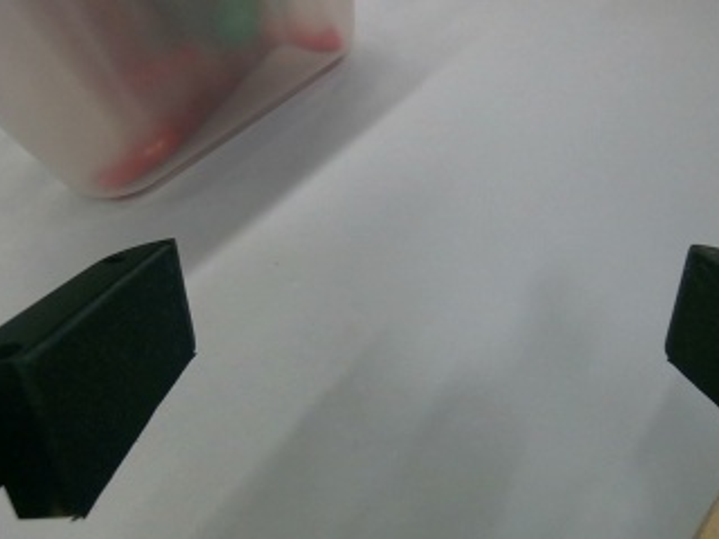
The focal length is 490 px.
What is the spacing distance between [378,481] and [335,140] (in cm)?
12.3

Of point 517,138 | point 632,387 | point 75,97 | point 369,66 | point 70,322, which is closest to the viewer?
point 70,322

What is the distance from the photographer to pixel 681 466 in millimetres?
114

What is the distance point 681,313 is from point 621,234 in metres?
0.086

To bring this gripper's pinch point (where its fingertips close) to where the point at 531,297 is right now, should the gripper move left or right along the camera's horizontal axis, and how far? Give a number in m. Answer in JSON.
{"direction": "right", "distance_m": 0.034}

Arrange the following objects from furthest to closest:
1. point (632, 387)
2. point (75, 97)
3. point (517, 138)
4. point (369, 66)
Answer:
point (369, 66), point (517, 138), point (75, 97), point (632, 387)

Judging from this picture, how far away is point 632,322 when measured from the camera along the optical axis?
5.32 inches

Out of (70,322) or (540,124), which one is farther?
(540,124)

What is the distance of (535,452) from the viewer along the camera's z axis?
121 millimetres

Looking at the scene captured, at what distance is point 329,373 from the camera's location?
140 mm

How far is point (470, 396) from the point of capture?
0.428 ft

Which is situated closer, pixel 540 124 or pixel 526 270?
pixel 526 270

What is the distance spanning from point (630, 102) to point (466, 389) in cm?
13.2

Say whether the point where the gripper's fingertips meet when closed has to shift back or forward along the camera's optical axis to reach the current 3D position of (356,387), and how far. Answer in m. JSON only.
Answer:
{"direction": "forward", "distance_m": 0.026}

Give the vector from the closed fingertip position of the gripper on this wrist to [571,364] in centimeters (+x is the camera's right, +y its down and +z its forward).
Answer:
(4.1, 2.5, 2.1)

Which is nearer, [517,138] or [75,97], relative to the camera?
[75,97]

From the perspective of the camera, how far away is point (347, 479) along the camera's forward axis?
0.124 metres

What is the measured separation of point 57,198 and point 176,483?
0.121 meters

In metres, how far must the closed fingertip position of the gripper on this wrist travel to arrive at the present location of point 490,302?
0.041

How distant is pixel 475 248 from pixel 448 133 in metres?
0.053

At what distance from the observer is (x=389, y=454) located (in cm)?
12.6

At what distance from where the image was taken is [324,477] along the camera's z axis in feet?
0.411

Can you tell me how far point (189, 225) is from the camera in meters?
0.175

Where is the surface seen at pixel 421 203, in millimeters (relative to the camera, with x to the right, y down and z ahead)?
(22, -23, 167)

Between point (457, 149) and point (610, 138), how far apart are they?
0.056m

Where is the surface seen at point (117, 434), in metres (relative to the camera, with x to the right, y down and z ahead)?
(-0.035, 0.024, 0.073)

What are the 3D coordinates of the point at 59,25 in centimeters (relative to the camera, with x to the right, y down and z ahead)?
(-7.6, -6.2, 12.9)
